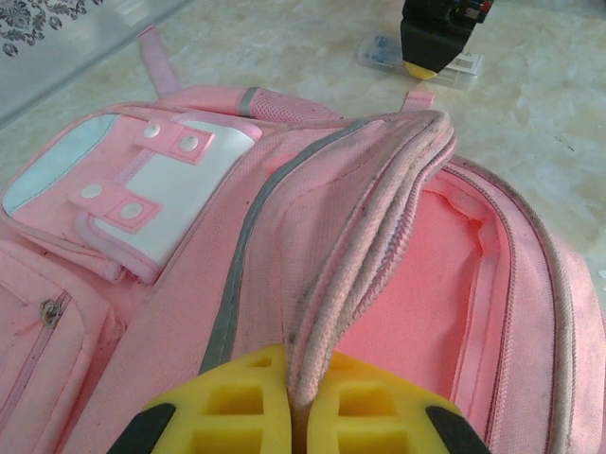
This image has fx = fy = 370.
Q1. Looking at this photo, what's the depth of point 592,191 in millimeters? Tell me briefly.
A1. Point 592,191 lies at roughly 310 millimetres from the camera.

Q2. Depth estimate for point 35,349, please. I need it in millimeters. Tell me briefly.
A2. From where the picture was taken, point 35,349 is about 183 millimetres away.

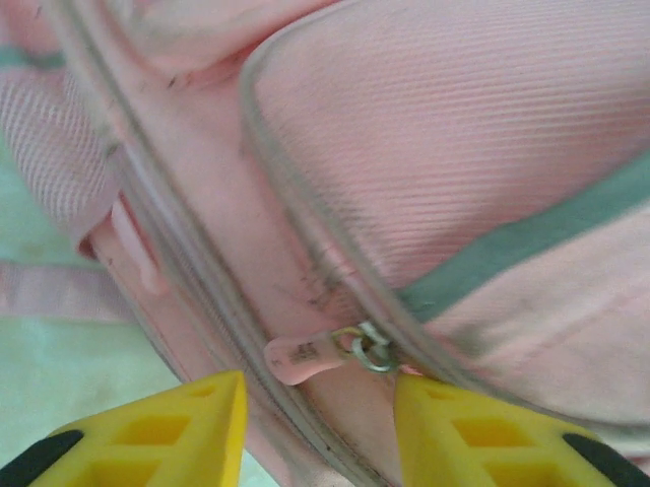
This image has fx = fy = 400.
Q3. Looking at this photo, what's the depth of point 55,389 in millimeters? Tell me briefly.
A3. Point 55,389 lies at roughly 193 millimetres from the camera.

Q4. Depth estimate for point 200,455, please. I need it in millimeters. Tell me briefly.
A4. From where the picture was taken, point 200,455 is about 62 millimetres away.

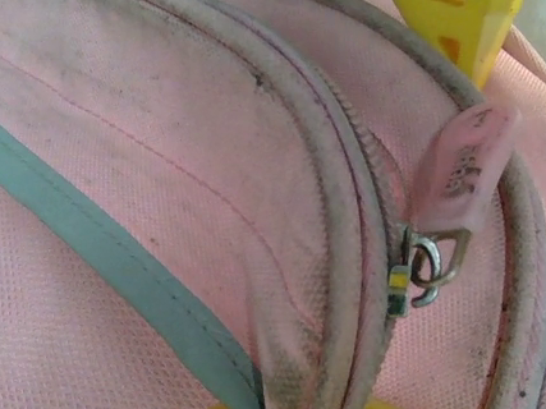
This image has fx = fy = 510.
Q5. Looking at this photo, what's the depth of point 522,285 in millimeters? Tell me briefly.
A5. Point 522,285 lies at roughly 86 millimetres from the camera.

Q6. Depth estimate for point 118,399, please. I need it in millimeters. Tell me briefly.
A6. From where the picture was taken, point 118,399 is about 101 millimetres away.

